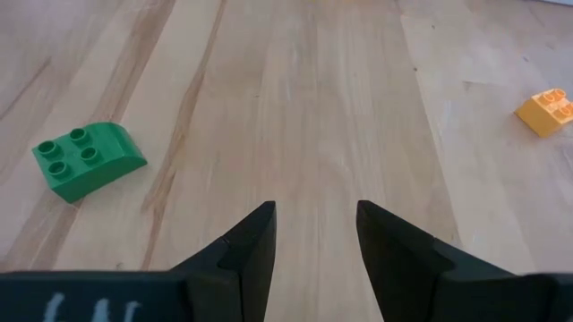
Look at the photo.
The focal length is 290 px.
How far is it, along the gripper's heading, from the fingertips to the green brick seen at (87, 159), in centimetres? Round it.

4

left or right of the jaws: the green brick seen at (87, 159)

left

